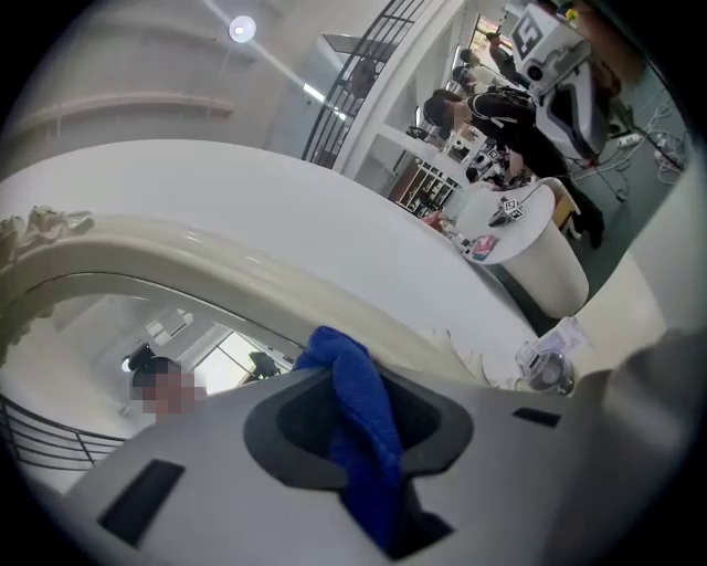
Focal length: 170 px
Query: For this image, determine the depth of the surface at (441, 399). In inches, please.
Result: Close to 2.4 in.
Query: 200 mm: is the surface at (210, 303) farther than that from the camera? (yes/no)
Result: no
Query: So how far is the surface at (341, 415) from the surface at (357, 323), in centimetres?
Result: I get 6.0 cm.
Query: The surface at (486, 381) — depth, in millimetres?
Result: About 136 mm from the camera.
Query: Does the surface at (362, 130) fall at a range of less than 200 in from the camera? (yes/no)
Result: yes
